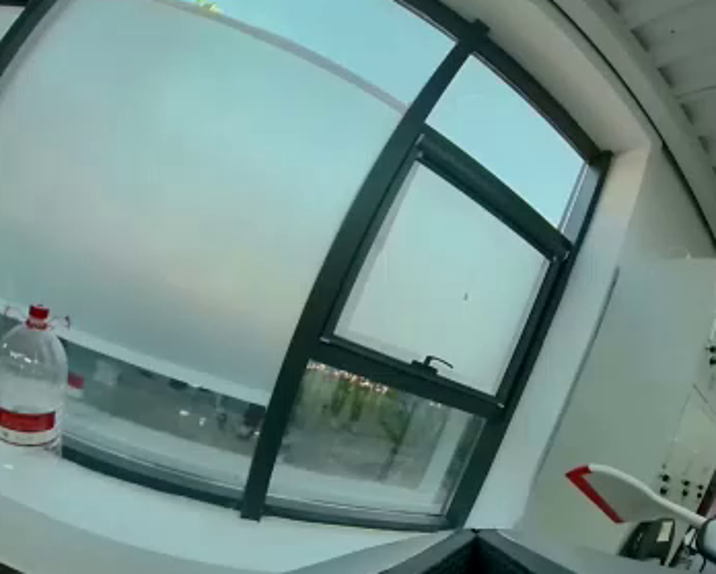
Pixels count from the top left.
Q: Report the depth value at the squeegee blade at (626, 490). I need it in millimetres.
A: ~115 millimetres.
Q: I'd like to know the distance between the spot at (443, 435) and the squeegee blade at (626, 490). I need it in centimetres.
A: ~125.9 centimetres.
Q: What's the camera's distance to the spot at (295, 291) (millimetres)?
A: ~1117 millimetres.
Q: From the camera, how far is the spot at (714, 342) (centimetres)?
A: ~57.3 centimetres.
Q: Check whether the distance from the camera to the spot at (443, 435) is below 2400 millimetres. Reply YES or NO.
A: YES.
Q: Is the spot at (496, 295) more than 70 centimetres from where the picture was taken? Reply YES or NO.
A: YES.
